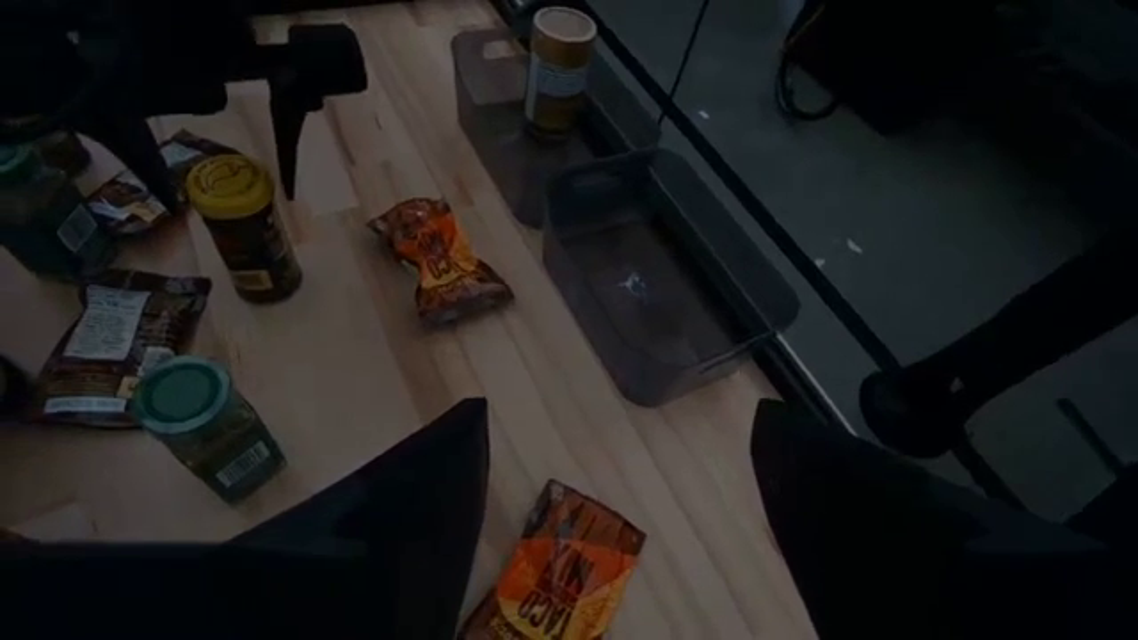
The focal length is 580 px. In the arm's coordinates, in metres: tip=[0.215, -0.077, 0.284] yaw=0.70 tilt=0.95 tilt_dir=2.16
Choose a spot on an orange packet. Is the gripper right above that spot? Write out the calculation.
Orange packet: pixel (555, 596)
Going straight down, the gripper lands at: (518, 618)
Offset right in the picture ≈ 0.023 m
Offset up in the picture ≈ 0.013 m
Picture right, in the arm's axes = (cos(yaw), sin(yaw)) = (cos(0.70), sin(0.70)) = (0.765, 0.644)
Picture up, in the arm's axes = (-sin(yaw), cos(yaw)) = (-0.644, 0.765)
Move = offset right × picture right + offset up × picture up = 0.023 × (0.765, 0.644) + 0.013 × (-0.644, 0.765) = (0.009, 0.025) m
Target = tip + move = (0.215, -0.077) + (0.009, 0.025) = (0.224, -0.052) m
Length of the move = √(0.009² + 0.025²) = 0.027 m
Lined up (within 0.02 m)? 0.027 ≥ 0.02, so no
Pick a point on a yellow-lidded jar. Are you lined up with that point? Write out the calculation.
Yellow-lidded jar: pixel (226, 180)
Going straight down, the gripper lands at: (518, 618)
Offset right in the picture ≈ -0.206 m
Offset up in the picture ≈ 0.234 m
Picture right, in the arm's axes = (cos(yaw), sin(yaw)) = (cos(0.70), sin(0.70)) = (0.765, 0.644)
Picture up, in the arm's axes = (-sin(yaw), cos(yaw)) = (-0.644, 0.765)
Move = offset right × picture right + offset up × picture up = -0.206 × (0.765, 0.644) + 0.234 × (-0.644, 0.765) = (-0.308, 0.046) m
Target = tip + move = (0.215, -0.077) + (-0.308, 0.046) = (-0.093, -0.031) m
Length of the move = √((-0.308)² + 0.046²) = 0.311 m
Lined up (within 0.02 m)? 0.311 ≥ 0.02, so no
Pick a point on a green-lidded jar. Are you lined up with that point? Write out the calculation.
Green-lidded jar: pixel (191, 409)
Going straight down, the gripper lands at: (518, 618)
Offset right in the picture ≈ -0.173 m
Offset up in the picture ≈ 0.077 m
Picture right, in the arm's axes = (cos(yaw), sin(yaw)) = (cos(0.70), sin(0.70)) = (0.765, 0.644)
Picture up, in the arm's axes = (-sin(yaw), cos(yaw)) = (-0.644, 0.765)
Move = offset right × picture right + offset up × picture up = -0.173 × (0.765, 0.644) + 0.077 × (-0.644, 0.765) = (-0.182, -0.053) m
Target = tip + move = (0.215, -0.077) + (-0.182, -0.053) = (0.033, -0.130) m
Length of the move = √((-0.182)² + (-0.053)²) = 0.190 m
Lined up (within 0.02 m)? 0.190 ≥ 0.02, so no
